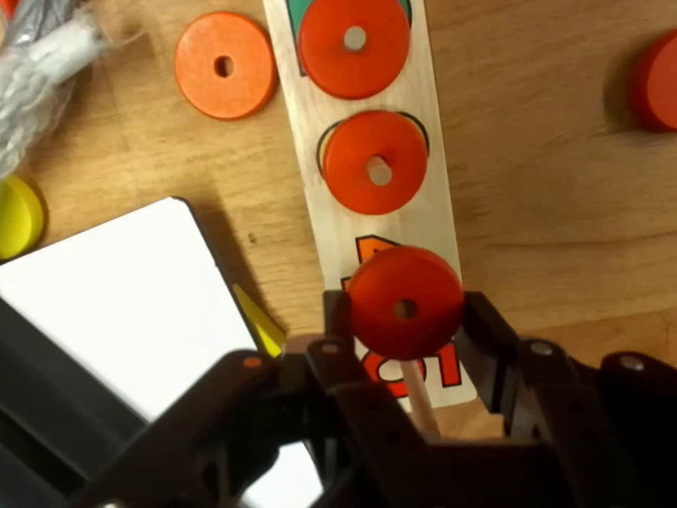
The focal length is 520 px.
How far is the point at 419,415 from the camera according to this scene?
17.0 centimetres

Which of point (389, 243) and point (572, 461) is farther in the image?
point (389, 243)

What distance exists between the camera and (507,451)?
0.10 m

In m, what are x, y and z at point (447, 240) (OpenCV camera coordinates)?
(0.043, -0.005, 0.208)

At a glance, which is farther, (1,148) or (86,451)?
(86,451)

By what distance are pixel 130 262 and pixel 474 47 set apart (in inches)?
5.86

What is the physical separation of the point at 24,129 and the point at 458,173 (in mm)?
157

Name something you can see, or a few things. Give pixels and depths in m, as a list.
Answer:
- wooden peg rack (415, 229): 0.206 m
- worktop (564, 211): 0.212 m
- red disc (669, 77): 0.190 m
- red-orange disc (405, 287): 0.155 m
- loose orange disc (204, 68): 0.182 m

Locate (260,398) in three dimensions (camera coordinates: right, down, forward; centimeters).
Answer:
(-1.7, 3.1, 11.0)

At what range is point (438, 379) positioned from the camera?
0.711 feet

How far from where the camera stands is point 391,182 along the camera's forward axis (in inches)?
7.59

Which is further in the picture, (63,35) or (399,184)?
(399,184)

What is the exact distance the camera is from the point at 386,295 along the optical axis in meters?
0.15

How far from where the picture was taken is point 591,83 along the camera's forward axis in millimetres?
198

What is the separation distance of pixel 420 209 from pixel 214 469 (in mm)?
136

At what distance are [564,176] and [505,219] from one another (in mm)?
27

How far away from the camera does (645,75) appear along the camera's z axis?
191mm

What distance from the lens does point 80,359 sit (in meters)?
0.20
